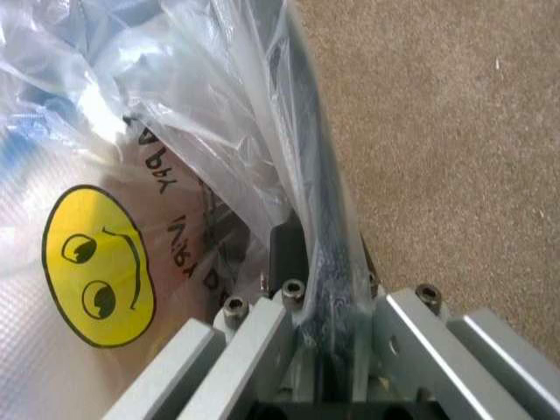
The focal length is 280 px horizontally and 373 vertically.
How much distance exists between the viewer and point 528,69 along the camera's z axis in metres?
0.29

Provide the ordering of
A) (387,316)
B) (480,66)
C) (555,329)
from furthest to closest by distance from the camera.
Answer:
(480,66) → (555,329) → (387,316)

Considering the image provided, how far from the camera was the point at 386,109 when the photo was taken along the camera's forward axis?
0.36 metres

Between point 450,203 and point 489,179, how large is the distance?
0.04 meters

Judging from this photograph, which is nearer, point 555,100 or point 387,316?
point 387,316

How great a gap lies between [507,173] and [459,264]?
0.280 ft

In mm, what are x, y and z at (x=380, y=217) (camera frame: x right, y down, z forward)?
(129, 4, 354)

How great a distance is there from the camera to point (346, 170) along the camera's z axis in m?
0.38

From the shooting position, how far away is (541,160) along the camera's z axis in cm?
28.2

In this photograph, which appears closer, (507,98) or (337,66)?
(507,98)

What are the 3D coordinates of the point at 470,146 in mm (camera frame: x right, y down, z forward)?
(215, -56, 314)

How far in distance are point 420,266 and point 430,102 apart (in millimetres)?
147

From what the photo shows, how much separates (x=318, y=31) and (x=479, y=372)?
1.397 ft

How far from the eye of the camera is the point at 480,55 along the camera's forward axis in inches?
12.46

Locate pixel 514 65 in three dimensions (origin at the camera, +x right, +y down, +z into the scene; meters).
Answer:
(0.254, -0.119, 0.300)

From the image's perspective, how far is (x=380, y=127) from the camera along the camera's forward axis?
36.5cm

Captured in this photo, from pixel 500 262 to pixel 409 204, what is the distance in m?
0.10

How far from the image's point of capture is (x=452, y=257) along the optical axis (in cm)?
31.2

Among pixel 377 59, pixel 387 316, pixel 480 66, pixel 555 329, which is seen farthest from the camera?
pixel 377 59

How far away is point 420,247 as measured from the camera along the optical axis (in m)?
0.33

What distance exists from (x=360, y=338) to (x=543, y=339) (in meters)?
0.29

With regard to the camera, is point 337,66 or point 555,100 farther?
point 337,66

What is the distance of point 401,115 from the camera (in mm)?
353
